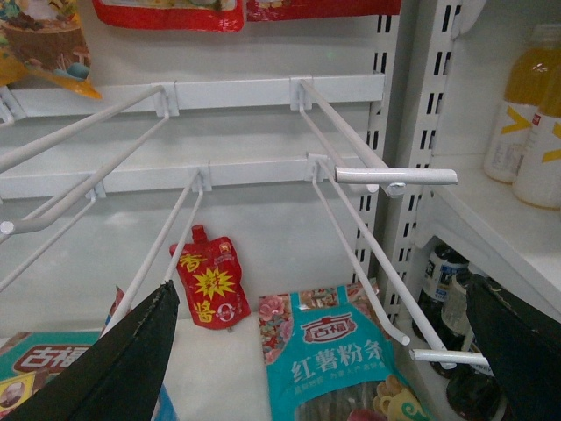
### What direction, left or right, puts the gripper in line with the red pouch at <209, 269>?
Left.

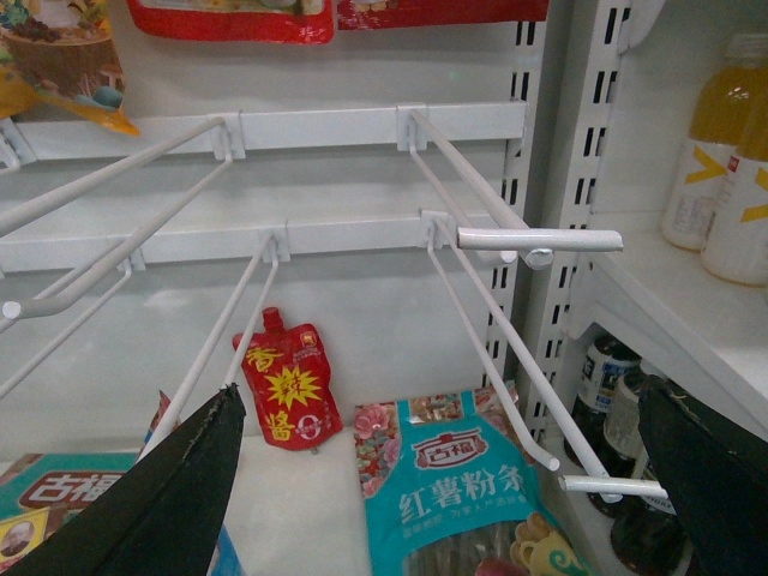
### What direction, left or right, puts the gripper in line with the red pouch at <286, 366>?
Left.

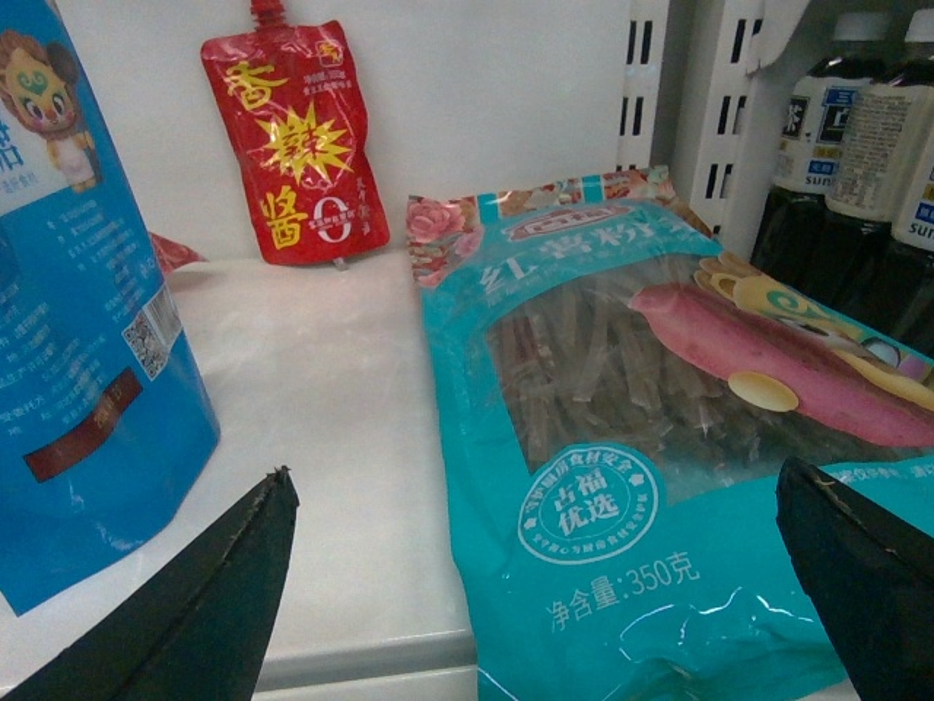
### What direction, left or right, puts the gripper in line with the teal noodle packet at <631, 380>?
Right.

